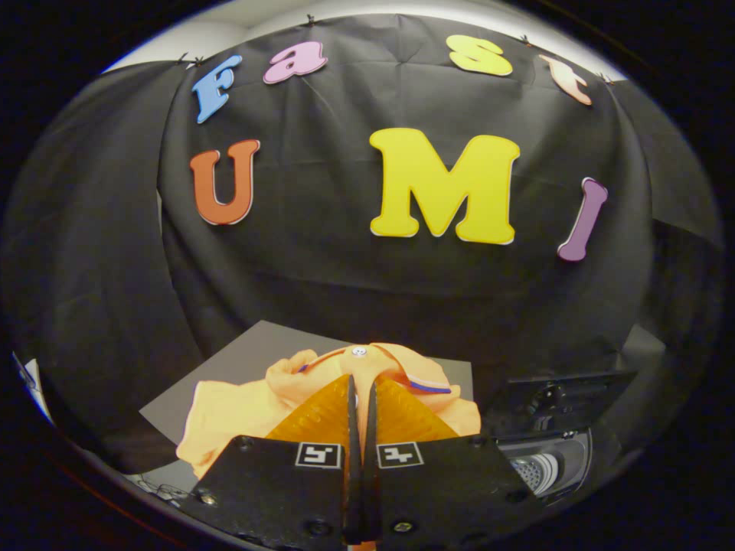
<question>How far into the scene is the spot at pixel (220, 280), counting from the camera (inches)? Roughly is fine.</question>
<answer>The depth is 29 inches.</answer>
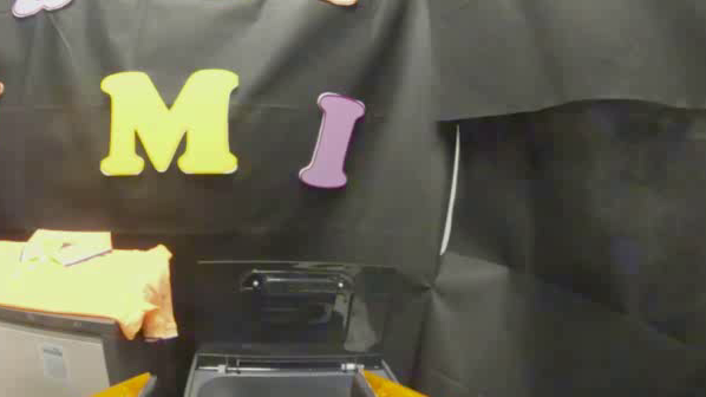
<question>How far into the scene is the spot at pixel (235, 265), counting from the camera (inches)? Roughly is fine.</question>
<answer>The depth is 24 inches.</answer>
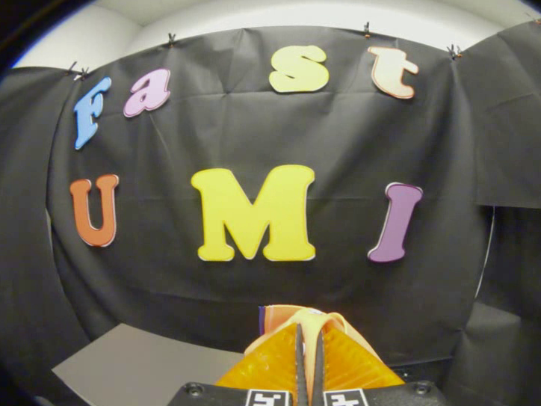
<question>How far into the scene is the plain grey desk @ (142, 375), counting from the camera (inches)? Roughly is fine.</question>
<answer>The depth is 11 inches.</answer>
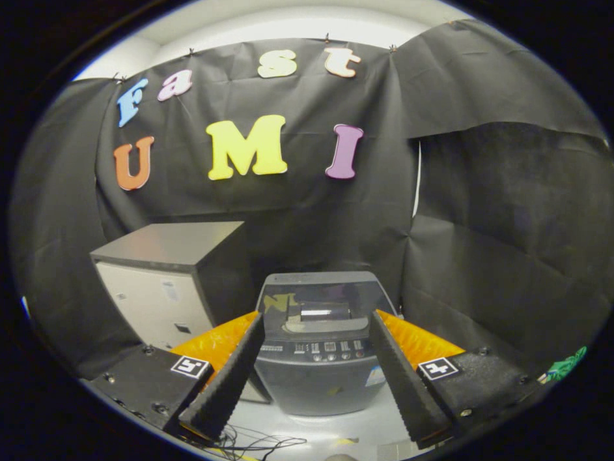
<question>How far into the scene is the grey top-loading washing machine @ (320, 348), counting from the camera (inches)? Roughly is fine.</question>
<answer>The depth is 16 inches.</answer>
